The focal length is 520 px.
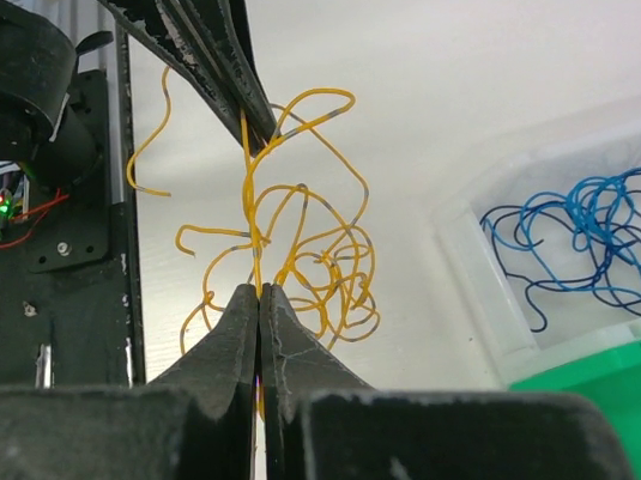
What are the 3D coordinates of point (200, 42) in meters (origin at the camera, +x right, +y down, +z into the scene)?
(-0.035, -0.057, 0.146)

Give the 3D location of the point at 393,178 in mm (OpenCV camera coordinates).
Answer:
(55, -47, 409)

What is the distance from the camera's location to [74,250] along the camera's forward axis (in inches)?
15.32

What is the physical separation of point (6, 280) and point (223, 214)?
0.182 meters

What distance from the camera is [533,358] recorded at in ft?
1.000

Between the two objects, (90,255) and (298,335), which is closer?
(298,335)

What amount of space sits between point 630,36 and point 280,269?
1.138ft

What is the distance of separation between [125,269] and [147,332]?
0.055 m

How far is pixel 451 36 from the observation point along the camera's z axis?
46.3 cm

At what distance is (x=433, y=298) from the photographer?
0.369 m

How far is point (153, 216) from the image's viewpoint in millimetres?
410

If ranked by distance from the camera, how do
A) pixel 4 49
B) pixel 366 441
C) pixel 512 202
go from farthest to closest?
pixel 512 202 → pixel 4 49 → pixel 366 441

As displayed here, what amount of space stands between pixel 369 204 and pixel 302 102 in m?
0.114

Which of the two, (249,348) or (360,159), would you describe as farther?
(360,159)

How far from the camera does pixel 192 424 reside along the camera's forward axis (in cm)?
3.7

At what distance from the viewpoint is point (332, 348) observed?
0.359 metres

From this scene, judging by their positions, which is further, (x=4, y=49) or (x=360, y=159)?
(x=360, y=159)

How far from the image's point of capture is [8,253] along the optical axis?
15.62 inches

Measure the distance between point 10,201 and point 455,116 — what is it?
375 millimetres

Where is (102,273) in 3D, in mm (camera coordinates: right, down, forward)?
(-171, 26, 389)

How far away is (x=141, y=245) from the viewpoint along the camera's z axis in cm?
40.0

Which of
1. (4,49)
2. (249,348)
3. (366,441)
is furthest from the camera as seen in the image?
(4,49)
